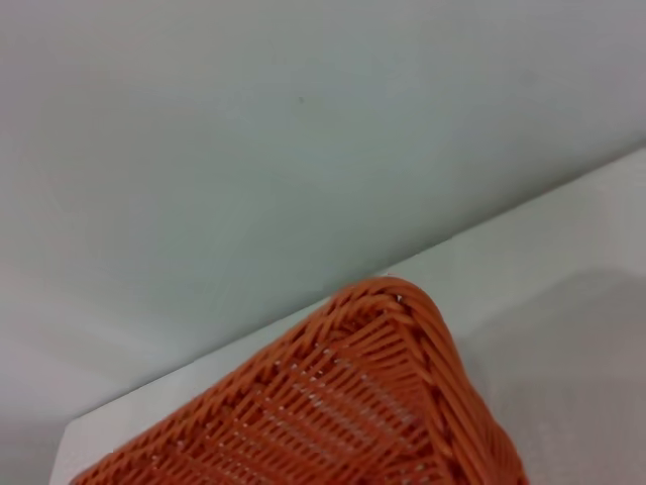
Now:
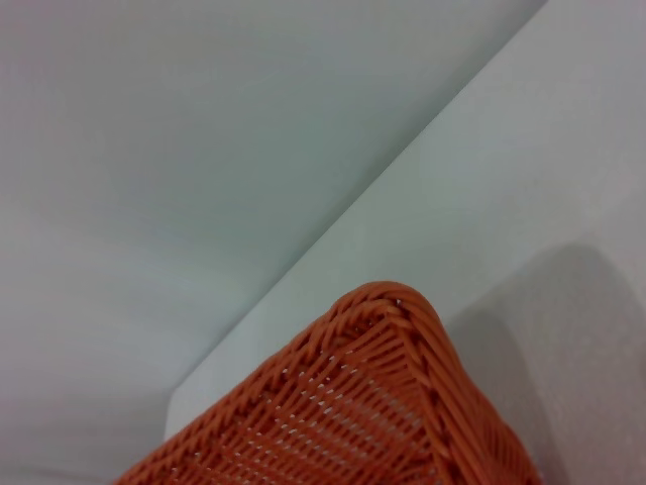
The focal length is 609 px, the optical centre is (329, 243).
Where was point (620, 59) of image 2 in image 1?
[575, 279]
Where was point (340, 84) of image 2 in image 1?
[331, 219]
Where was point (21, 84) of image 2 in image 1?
[29, 164]
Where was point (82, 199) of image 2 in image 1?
[49, 260]
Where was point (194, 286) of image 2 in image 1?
[132, 344]
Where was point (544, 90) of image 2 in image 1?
[507, 278]
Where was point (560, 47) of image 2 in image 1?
[526, 246]
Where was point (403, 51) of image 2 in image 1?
[392, 207]
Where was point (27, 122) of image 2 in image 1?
[21, 193]
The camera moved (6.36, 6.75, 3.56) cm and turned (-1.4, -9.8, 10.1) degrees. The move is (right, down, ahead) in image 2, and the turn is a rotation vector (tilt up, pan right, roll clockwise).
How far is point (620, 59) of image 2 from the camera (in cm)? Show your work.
In image 1: (575, 279)
Lens distortion: small
With the camera's turn undone = (575, 279) rotated by (1.4, 9.8, -10.1) degrees = (707, 209)
Shift in y = 209 - 59 = 150 px
Pixels from centre = 209 - 243 = -34 px
Depth = (focal length · move down - pixels from centre · move ahead) / shift = (609 · 6.75 - (-34) · 3.56) / 150 = (4110.75 - (-121.04)) / 150 = 4231.79 / 150 = 28.2 cm
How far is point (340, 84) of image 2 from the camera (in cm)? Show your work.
In image 1: (331, 219)
Lens distortion: small
With the camera's turn undone = (331, 219) rotated by (1.4, 9.8, -10.1) degrees = (430, 194)
Shift in y = 194 - 84 = 110 px
Pixels from centre = 194 - 243 = -49 px
Depth = (focal length · move down - pixels from centre · move ahead) / shift = (609 · 6.75 - (-49) · 3.56) / 110 = (4110.75 - (-174.44)) / 110 = 4285.19 / 110 = 39.0 cm
